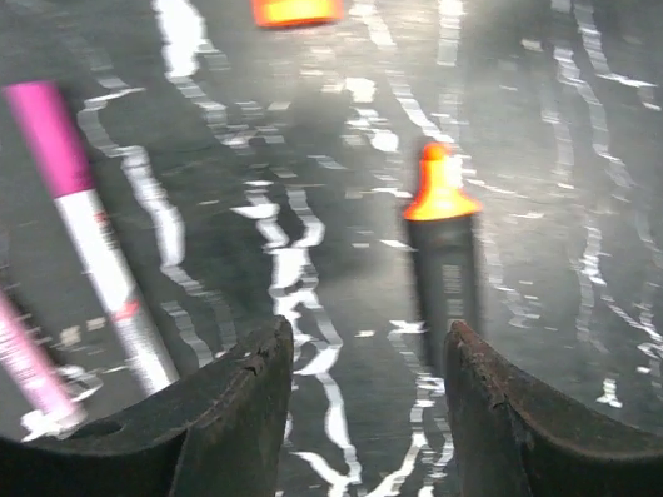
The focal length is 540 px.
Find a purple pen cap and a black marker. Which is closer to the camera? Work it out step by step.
Purple pen cap: at (35, 103), depth ≈ 18.6 cm
Black marker: at (440, 214), depth ≈ 21.0 cm
Depths: 18.6 < 21.0
Answer: purple pen cap
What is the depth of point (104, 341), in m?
0.223
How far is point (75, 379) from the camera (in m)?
0.226
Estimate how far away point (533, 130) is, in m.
0.221
